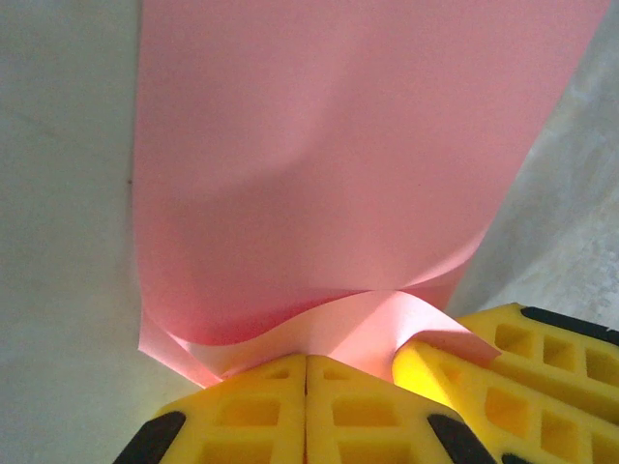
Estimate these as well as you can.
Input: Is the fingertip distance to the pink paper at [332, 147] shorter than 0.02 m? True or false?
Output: false
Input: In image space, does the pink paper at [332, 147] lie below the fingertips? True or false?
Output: false
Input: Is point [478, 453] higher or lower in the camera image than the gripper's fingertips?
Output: lower
